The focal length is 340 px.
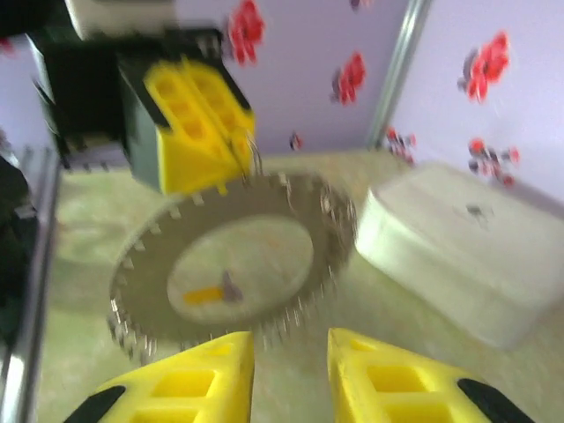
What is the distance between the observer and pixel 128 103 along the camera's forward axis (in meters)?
0.155

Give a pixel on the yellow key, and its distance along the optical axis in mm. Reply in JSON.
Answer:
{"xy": [207, 295], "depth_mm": 414}

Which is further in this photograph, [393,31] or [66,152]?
[393,31]

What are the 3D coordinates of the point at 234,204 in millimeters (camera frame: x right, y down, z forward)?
(-23, -4, 158)

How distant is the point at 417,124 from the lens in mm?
812

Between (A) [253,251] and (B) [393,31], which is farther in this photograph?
(B) [393,31]

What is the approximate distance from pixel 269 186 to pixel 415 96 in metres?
0.769

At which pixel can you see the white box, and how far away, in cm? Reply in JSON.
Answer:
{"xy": [458, 256], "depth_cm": 41.0}

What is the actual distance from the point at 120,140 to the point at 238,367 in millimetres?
163

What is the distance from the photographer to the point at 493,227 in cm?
45.9

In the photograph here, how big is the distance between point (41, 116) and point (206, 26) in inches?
21.67

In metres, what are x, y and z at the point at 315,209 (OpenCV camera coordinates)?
(0.015, -0.001, 0.160)

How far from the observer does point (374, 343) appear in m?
0.081

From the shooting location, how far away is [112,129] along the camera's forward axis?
0.185m

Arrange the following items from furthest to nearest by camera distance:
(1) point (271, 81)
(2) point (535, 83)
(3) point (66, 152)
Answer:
(1) point (271, 81) > (2) point (535, 83) > (3) point (66, 152)

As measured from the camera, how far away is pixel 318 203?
15.9 centimetres

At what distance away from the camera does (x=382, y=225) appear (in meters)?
0.468

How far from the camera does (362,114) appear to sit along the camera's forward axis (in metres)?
0.878

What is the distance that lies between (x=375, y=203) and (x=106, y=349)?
366 mm
